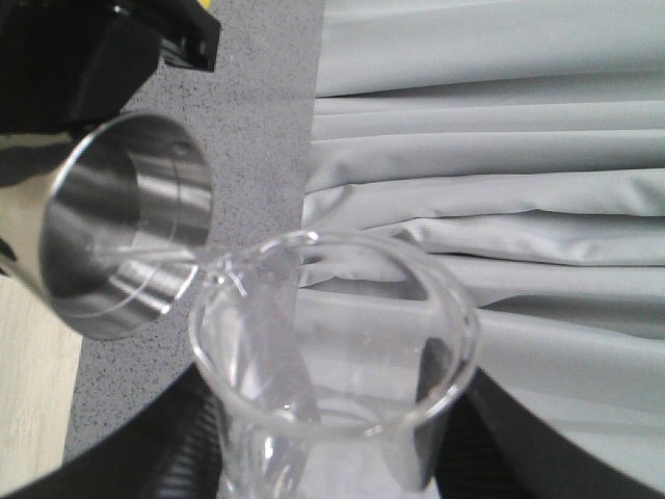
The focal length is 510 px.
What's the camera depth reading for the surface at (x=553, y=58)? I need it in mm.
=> 547 mm.
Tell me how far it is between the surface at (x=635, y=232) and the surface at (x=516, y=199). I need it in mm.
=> 116 mm.
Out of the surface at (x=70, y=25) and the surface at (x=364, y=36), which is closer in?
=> The surface at (x=70, y=25).
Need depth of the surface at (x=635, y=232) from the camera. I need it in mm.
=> 502 mm.
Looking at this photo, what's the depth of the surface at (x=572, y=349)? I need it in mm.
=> 502 mm.
